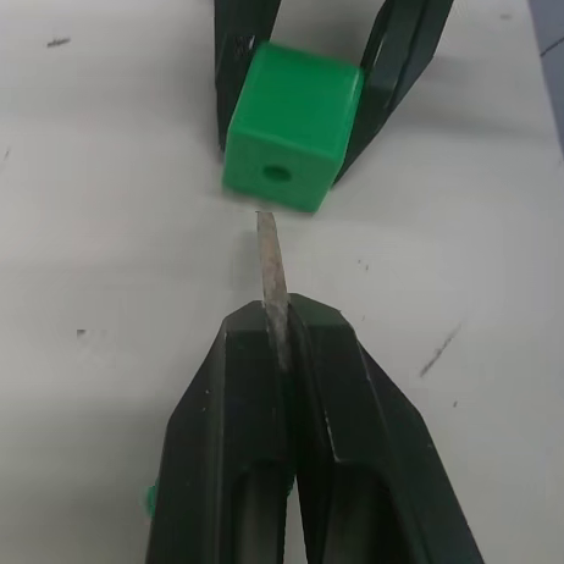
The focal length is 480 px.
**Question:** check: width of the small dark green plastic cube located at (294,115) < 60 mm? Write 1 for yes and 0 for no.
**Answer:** 1

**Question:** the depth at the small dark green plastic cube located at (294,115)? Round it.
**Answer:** 5 in

